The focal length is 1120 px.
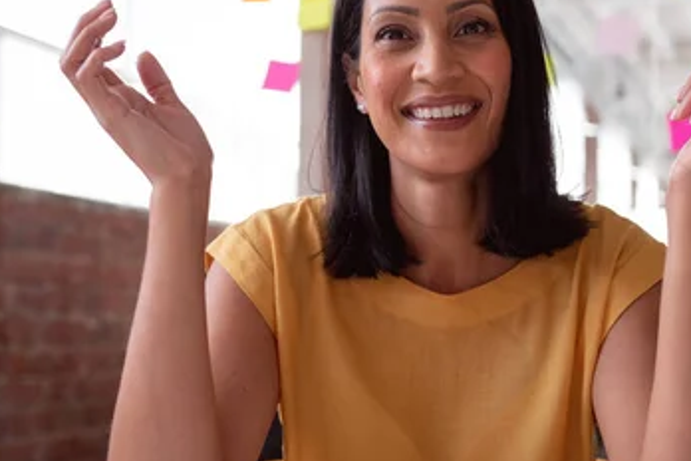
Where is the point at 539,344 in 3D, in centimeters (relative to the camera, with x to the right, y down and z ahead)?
(20, 12, 116)

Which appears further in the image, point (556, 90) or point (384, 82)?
point (556, 90)

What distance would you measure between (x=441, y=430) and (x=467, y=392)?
0.05 metres

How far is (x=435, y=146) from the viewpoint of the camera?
3.90 feet

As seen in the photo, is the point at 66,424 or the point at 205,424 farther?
the point at 66,424

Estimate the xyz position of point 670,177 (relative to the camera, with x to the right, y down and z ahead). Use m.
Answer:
(0.30, -0.05, 1.02)

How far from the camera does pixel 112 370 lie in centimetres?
314

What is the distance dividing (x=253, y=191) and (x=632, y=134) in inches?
49.0

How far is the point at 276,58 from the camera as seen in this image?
12.1 ft

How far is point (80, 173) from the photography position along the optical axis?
311 cm

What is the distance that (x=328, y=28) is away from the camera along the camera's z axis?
1.36 metres

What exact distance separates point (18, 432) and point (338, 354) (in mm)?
1893

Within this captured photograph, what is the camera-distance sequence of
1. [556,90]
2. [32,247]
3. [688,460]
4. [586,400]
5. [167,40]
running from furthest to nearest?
[167,40], [32,247], [556,90], [586,400], [688,460]

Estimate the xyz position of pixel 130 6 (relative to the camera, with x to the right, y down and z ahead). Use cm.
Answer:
(-63, -66, 340)

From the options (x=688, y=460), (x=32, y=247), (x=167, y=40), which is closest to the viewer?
(x=688, y=460)

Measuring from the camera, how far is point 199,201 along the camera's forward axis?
1.04 m

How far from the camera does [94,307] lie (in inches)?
121

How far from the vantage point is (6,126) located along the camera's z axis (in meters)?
2.92

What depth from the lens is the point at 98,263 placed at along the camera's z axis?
3083 millimetres

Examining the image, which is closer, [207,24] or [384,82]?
[384,82]

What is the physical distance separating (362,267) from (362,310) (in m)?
0.05

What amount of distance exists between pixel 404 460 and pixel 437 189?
0.31m

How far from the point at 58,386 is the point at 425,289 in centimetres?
194
